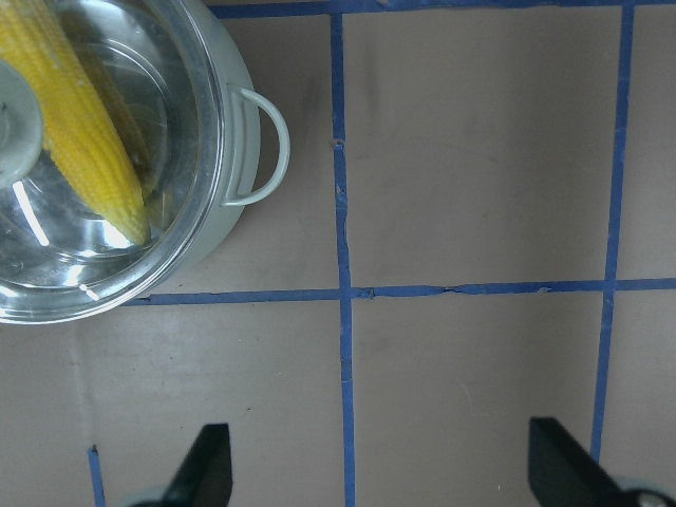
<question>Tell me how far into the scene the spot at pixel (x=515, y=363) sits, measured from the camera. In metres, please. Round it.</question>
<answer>Looks like 0.45 metres.</answer>
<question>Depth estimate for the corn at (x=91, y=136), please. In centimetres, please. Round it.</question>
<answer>About 32 centimetres.</answer>
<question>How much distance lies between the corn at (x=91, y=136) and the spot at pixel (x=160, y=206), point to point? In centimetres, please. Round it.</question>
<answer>~7 centimetres</answer>
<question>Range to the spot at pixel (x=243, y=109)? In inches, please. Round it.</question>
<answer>The spot at pixel (x=243, y=109) sits about 12 inches away.</answer>
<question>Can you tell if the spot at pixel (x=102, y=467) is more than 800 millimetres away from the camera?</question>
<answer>no</answer>
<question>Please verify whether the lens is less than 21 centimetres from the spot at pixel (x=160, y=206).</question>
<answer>no</answer>
